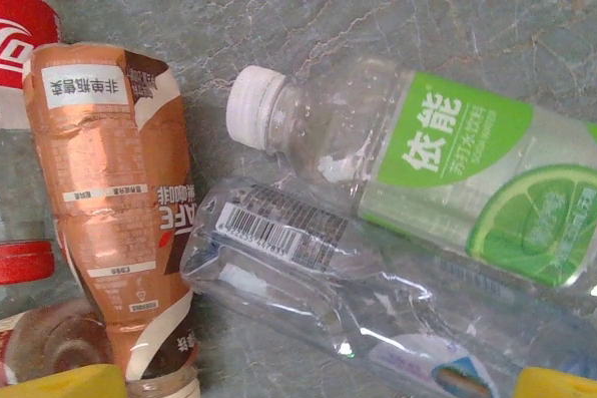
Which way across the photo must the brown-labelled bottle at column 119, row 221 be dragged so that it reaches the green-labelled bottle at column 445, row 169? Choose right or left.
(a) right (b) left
a
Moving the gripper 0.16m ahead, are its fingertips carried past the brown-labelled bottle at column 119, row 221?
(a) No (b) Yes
b
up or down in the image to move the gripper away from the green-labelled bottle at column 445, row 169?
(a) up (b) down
b
